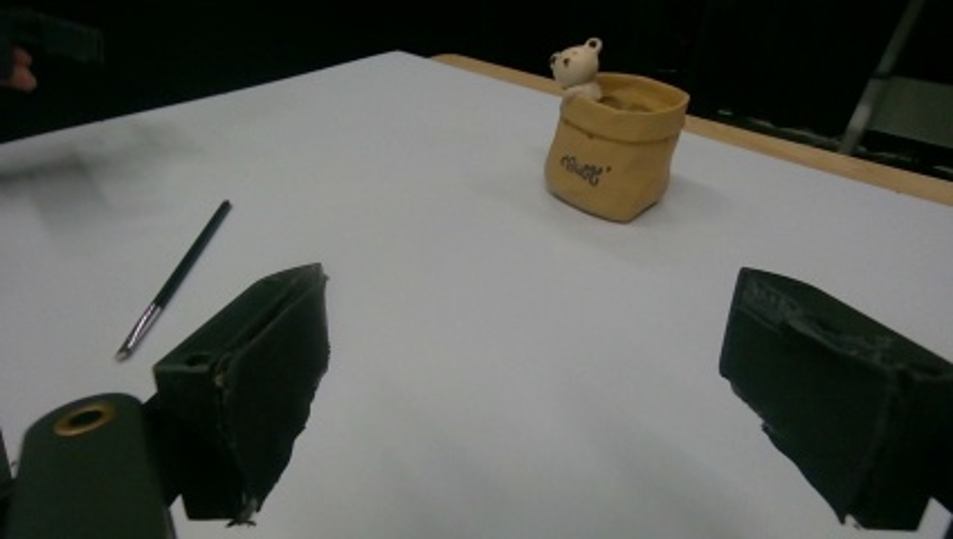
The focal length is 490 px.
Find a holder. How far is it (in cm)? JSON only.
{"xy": [614, 142], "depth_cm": 29.5}
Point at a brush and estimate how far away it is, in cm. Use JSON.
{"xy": [174, 277], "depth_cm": 28.3}
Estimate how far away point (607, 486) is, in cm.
18.5
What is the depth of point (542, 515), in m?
0.177
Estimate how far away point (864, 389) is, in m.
0.064
